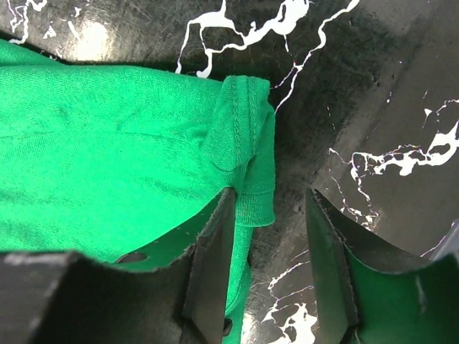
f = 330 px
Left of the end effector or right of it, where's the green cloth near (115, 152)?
left
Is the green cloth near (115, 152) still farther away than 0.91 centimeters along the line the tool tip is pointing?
Yep
